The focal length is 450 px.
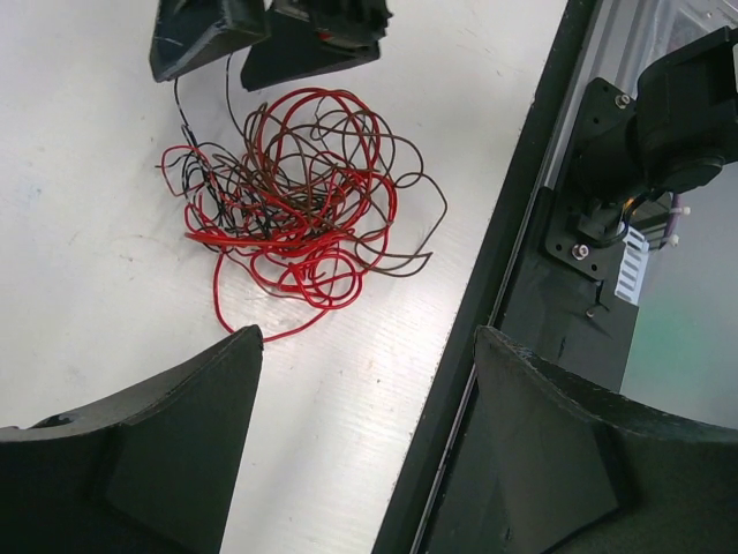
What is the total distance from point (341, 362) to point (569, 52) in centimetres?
38.4

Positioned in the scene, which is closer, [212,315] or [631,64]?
[212,315]

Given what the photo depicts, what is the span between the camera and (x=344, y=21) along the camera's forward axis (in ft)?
0.655

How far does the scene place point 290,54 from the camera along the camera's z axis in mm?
261

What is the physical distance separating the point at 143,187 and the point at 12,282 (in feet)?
0.319

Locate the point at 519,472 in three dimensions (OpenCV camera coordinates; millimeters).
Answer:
(35, 45, 107)

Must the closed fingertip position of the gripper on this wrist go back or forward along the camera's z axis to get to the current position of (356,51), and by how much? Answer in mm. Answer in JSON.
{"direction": "forward", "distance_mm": 80}

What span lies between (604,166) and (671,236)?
12.6 cm

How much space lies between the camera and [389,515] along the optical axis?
324 mm

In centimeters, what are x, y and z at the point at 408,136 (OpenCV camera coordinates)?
(3.1, -12.3, 37.6)

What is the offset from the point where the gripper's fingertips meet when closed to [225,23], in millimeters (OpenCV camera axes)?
(-57, -122, 31)

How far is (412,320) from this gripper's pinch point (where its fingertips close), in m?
0.206

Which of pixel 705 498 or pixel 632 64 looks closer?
pixel 705 498

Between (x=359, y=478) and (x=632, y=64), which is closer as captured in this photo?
(x=359, y=478)

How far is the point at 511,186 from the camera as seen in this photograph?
0.402 m

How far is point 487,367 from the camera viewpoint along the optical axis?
13.6 centimetres

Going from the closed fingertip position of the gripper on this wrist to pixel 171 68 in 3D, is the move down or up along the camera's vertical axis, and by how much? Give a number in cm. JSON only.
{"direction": "up", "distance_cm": 12.1}

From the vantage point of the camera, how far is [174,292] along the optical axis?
303 mm

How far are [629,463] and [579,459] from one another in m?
0.015

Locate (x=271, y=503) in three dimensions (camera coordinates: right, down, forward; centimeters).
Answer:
(-6.7, 14.7, 30.1)

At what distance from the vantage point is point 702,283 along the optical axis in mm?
452

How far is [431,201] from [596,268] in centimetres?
16.5

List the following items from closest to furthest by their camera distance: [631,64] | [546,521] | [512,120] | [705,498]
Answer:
[705,498], [546,521], [512,120], [631,64]

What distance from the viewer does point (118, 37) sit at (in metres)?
0.316

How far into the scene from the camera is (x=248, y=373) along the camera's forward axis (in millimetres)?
133

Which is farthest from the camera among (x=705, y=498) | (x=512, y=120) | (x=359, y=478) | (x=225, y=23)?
(x=512, y=120)

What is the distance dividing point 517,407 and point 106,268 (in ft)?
0.920
